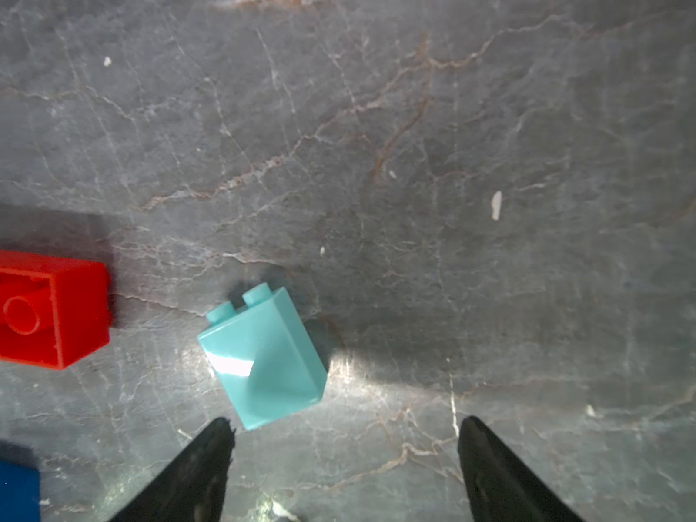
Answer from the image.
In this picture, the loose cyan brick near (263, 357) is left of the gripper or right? left
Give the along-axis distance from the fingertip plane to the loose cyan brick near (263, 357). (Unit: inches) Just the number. 0.5
